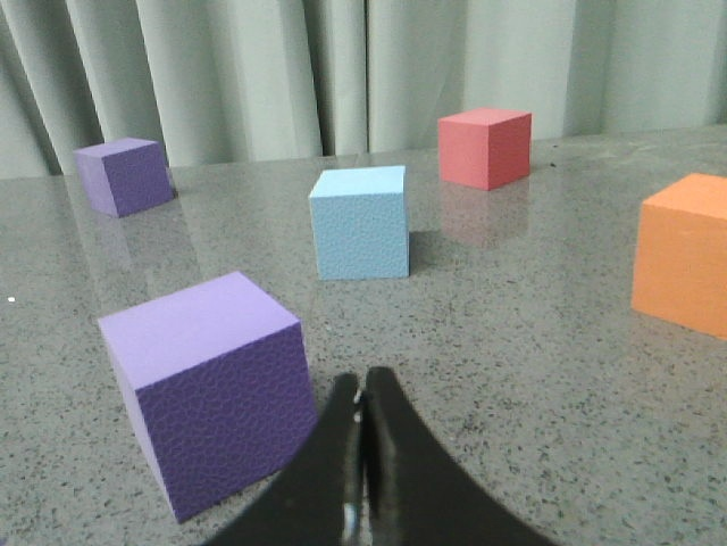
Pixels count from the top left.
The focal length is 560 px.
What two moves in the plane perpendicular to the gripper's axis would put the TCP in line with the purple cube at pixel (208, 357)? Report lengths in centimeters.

Move the gripper 5.5 cm left and 2.8 cm down.

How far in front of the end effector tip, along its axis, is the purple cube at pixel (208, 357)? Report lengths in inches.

Approximately 2.7 in.

